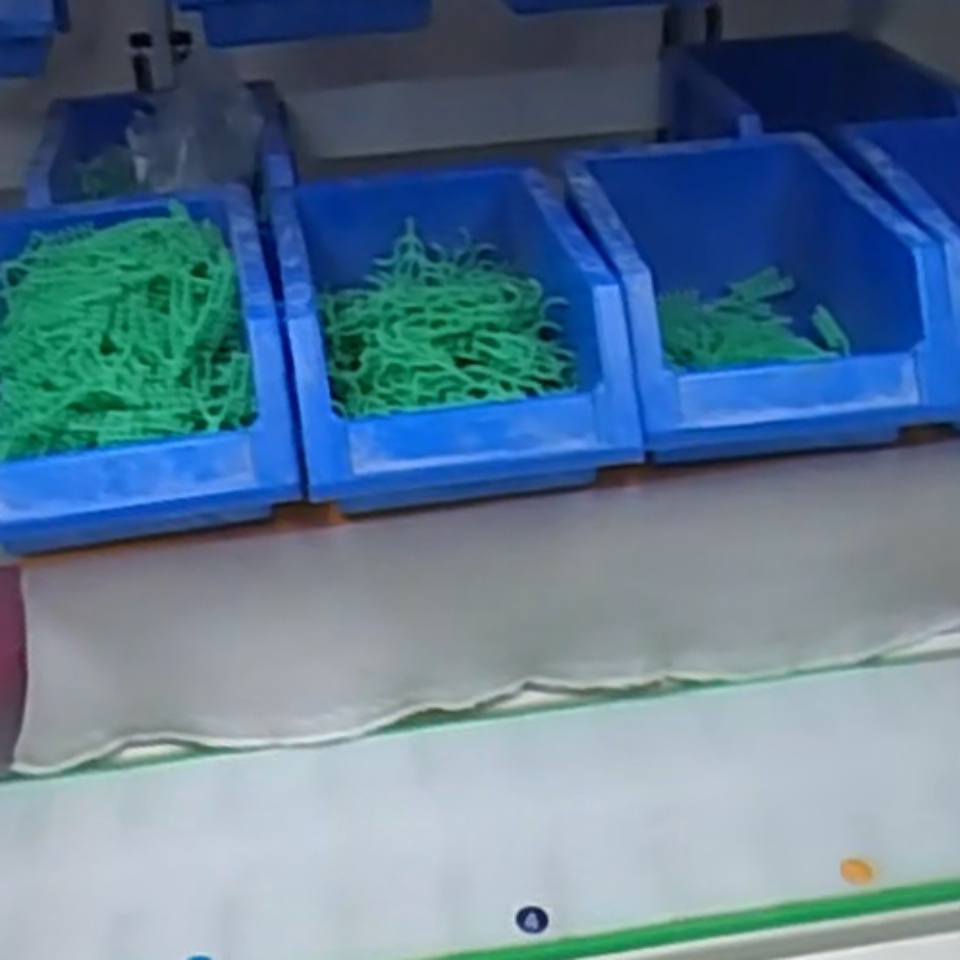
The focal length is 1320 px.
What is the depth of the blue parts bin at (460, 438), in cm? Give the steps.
Edge pixels: (288, 353), (624, 308)
Actual size ≈ 14.0 cm
Apparent size = √((624 − 288)² + (353 − 308)²) = 339 px
Distance = focal length × actual size ÷ apparent size = 1320 × 14.0 ÷ 339 = 54.5 cm
